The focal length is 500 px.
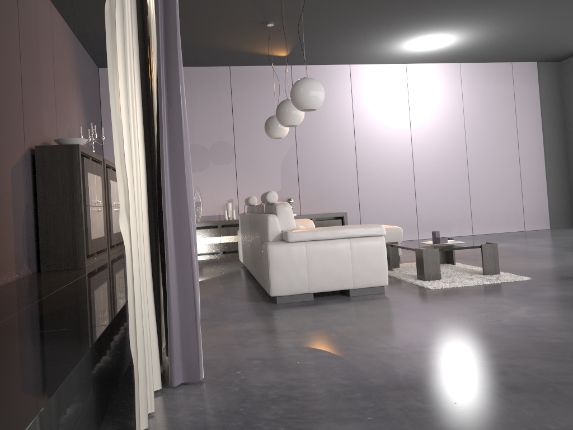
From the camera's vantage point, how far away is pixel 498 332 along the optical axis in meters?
2.57

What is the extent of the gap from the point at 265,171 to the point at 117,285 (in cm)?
499

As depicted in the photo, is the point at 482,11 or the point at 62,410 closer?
the point at 62,410

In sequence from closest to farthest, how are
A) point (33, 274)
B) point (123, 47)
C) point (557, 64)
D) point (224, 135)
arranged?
point (123, 47) < point (33, 274) < point (224, 135) < point (557, 64)

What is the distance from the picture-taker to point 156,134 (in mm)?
2823

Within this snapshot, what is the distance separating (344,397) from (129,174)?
1133 millimetres

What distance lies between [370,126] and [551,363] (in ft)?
21.3

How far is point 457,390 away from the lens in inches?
73.0

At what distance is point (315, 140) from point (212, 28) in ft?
8.70

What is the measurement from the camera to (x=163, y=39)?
2109 mm

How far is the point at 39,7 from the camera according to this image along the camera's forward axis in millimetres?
4741

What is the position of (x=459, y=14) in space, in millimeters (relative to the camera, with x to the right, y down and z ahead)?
(2194, -2232, 6300)

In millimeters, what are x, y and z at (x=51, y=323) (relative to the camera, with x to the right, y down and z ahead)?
(-987, 558, 2084)

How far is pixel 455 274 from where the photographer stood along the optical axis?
447 centimetres

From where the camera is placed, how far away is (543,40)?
25.0ft

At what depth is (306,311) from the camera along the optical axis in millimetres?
3377

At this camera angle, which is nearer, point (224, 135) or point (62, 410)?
point (62, 410)

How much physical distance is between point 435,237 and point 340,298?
1.31 metres

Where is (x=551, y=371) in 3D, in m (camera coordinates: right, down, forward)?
(1.06, 0.73, 1.99)

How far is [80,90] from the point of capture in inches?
248

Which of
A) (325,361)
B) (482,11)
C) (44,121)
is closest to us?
(325,361)

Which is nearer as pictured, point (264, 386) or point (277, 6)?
point (264, 386)

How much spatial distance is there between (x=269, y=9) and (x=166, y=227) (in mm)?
4320
